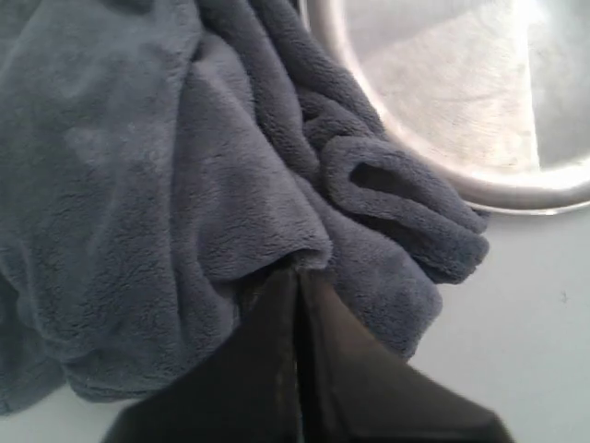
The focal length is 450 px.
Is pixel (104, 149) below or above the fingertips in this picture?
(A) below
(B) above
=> B
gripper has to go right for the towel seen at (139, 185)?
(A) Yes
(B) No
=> B
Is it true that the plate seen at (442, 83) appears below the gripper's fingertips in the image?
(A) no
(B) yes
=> A
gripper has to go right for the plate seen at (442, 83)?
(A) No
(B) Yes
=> B
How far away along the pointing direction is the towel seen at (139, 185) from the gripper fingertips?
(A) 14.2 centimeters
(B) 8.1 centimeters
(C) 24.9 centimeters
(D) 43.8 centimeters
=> B
